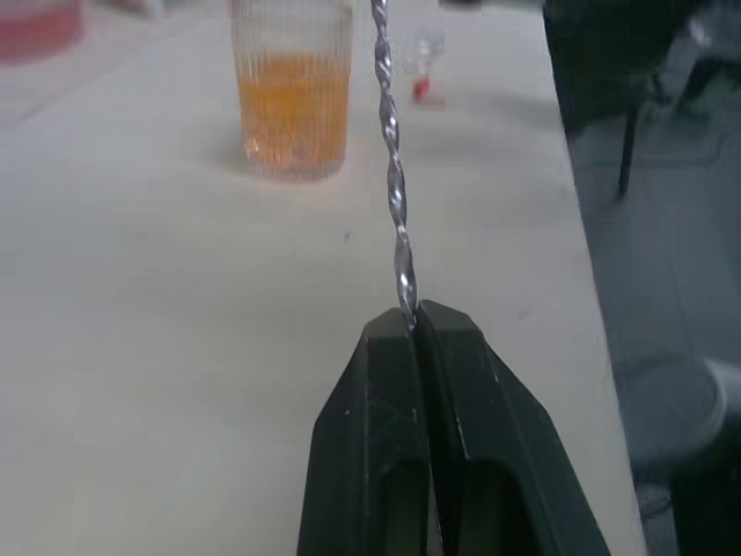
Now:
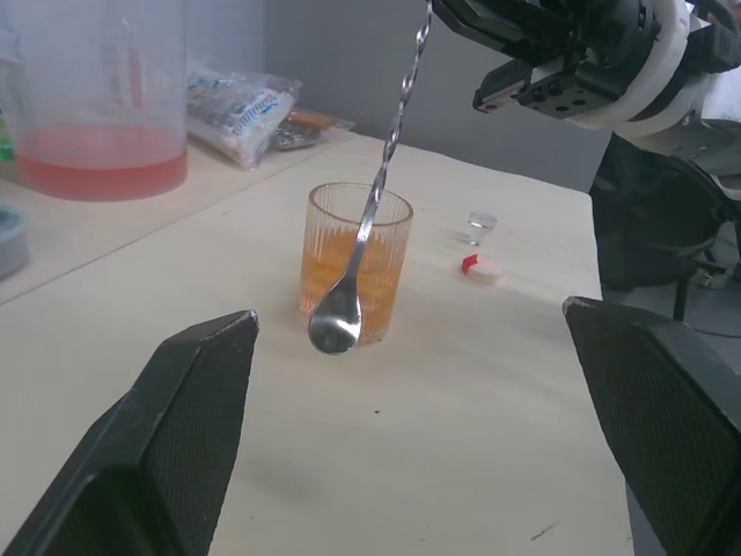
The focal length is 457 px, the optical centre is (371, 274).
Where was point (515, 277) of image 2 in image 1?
[471, 99]
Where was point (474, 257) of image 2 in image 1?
[425, 81]
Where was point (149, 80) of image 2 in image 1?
out of view
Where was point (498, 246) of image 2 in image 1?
[450, 71]
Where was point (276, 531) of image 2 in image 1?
[260, 350]
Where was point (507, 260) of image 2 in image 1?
[461, 84]
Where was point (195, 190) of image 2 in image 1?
[100, 47]
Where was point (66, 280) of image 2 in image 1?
out of view
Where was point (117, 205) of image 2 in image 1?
[7, 71]
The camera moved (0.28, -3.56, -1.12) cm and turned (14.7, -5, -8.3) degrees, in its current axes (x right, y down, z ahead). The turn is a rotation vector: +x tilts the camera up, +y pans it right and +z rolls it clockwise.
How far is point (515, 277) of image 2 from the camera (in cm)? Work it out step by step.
Match in image 1: (471, 99)
Lens distortion: small
Without the rotation = (471, 99) rotated by (-14.7, 5, 8.3) degrees = (522, 239)
Disparity in y = 239 - 277 = -38 px
Pixels from centre = 239 - 274 = -35 px
Depth = (focal length * move down - pixels from centre * move ahead) / disparity = (457 * (-3.56) - (-35) * (-1.12)) / (-38) = (-1626.92 - 39.2) / (-38) = -1666.12 / (-38) = 43.8 cm
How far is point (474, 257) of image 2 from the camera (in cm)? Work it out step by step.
Match in image 1: (425, 81)
Lens distortion: small
Without the rotation = (425, 81) rotated by (-14.7, 5, 8.3) degrees = (479, 218)
Disparity in y = 218 - 257 = -39 px
Pixels from centre = 218 - 274 = -56 px
Depth = (focal length * move down - pixels from centre * move ahead) / disparity = (457 * (-3.56) - (-56) * (-1.12)) / (-39) = (-1626.92 - 62.72) / (-39) = -1689.64 / (-39) = 43.3 cm
